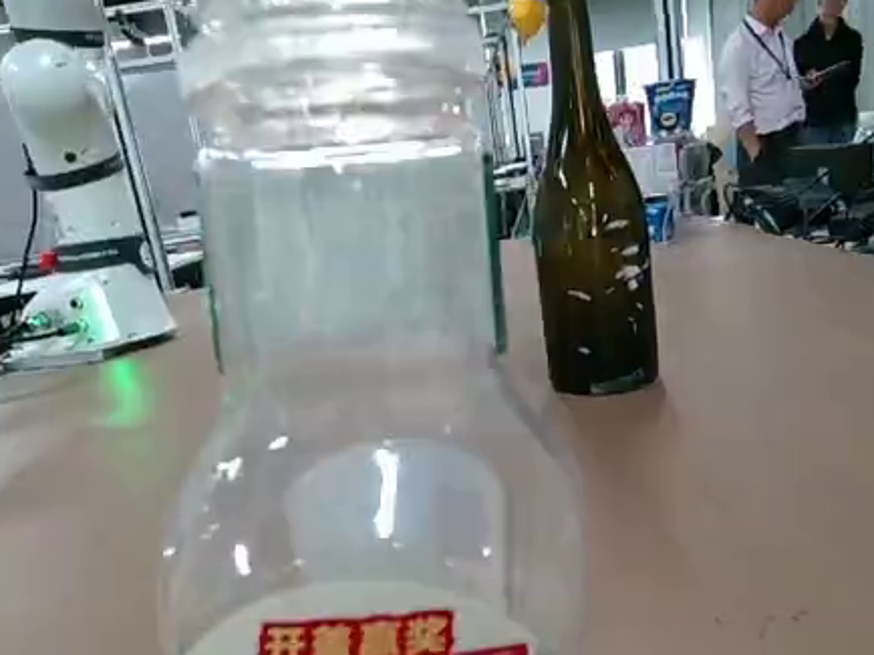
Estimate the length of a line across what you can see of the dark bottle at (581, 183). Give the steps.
Actual span ≈ 6.6 cm
Edge pixels: (540, 188), (632, 177)
Span in pixels = √((632 − 540)² + (188 − 177)²) = 93 px
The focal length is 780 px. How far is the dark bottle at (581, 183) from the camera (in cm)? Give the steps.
Depth = focal length × actual span ÷ span in pixels = 780 × 6.6 ÷ 93 = 55.4 cm
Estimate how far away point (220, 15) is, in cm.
9.2
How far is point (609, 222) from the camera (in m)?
0.552
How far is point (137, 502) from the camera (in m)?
0.507
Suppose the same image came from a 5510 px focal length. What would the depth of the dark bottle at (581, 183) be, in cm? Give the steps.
Depth = focal length × actual span ÷ span in pixels = 5510 × 6.6 ÷ 93 = 391.0 cm
